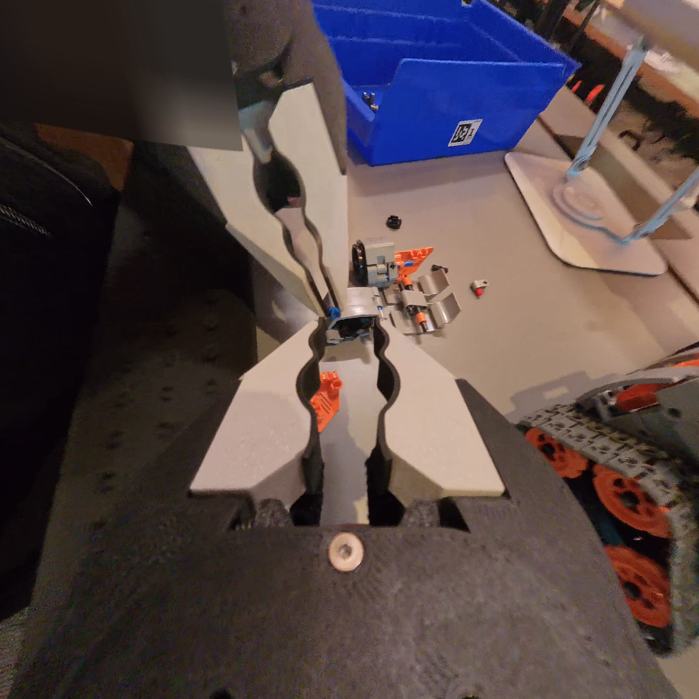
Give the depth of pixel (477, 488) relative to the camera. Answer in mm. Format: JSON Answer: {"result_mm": 63}
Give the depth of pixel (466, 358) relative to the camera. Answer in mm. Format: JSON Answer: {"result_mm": 248}
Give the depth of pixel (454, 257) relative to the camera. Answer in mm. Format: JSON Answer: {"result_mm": 307}
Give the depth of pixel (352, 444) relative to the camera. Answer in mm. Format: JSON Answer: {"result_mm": 196}
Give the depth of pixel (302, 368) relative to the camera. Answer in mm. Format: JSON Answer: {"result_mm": 98}
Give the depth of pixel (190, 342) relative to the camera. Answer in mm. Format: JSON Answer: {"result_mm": 187}
